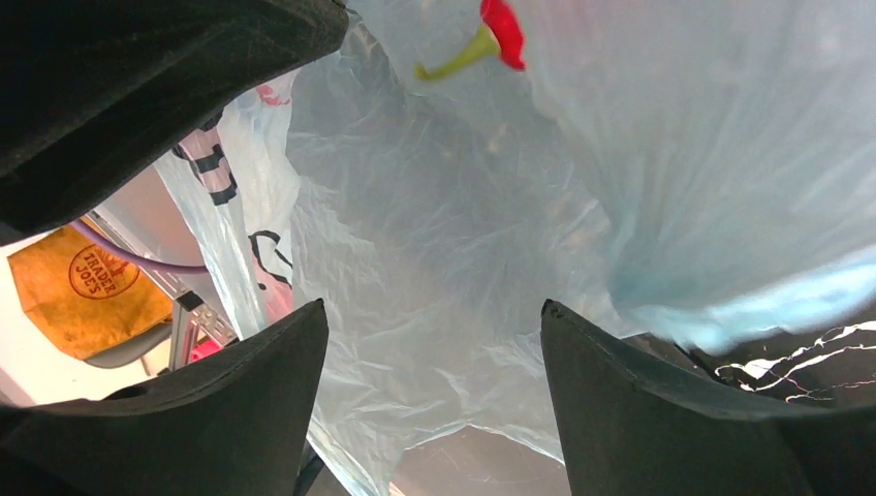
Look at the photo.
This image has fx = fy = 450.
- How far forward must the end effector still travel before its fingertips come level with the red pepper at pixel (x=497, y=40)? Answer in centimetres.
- ~21.2 centimetres
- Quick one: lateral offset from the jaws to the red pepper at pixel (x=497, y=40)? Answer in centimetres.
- 4.9 centimetres to the right
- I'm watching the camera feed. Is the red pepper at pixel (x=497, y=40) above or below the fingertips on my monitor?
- above
